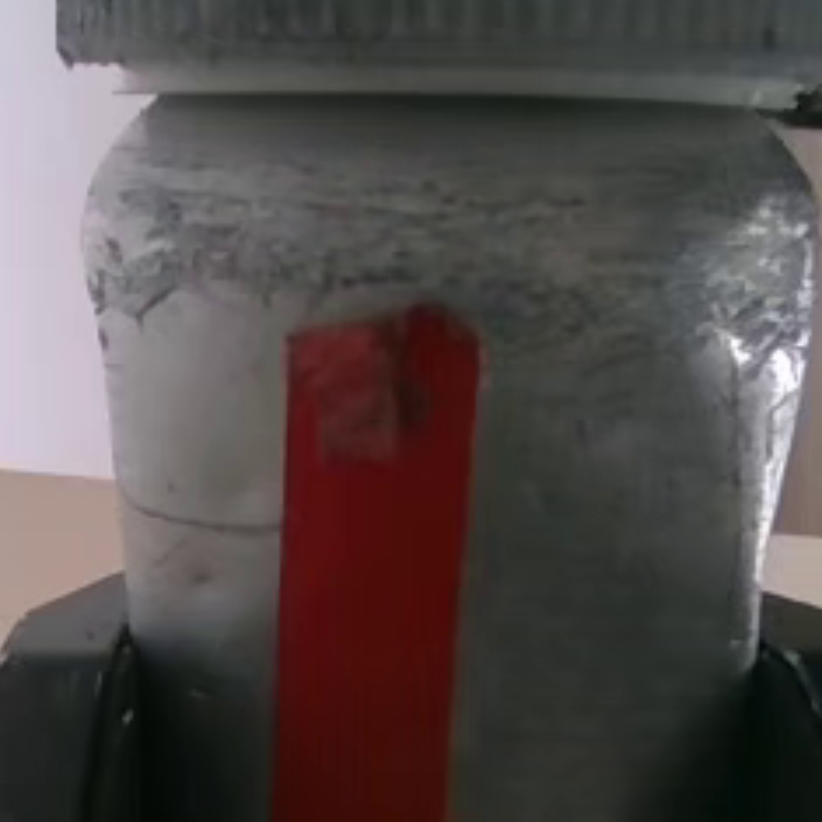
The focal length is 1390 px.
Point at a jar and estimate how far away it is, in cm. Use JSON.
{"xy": [438, 746], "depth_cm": 7.3}
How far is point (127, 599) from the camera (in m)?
0.082
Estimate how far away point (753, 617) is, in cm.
7.7
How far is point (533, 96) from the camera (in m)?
0.068
